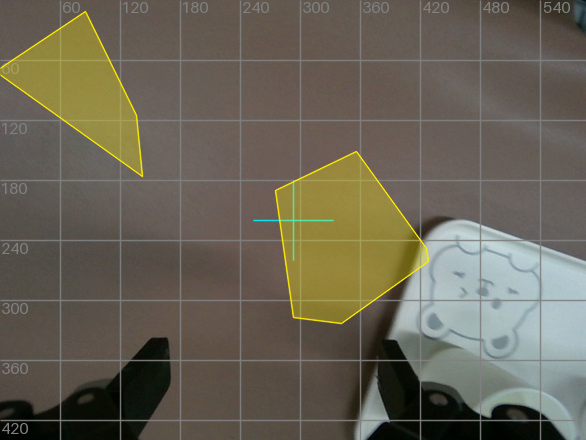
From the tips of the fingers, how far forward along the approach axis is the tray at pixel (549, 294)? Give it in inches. 5.5 inches
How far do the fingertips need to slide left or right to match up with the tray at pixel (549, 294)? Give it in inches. Right by 9.0 inches
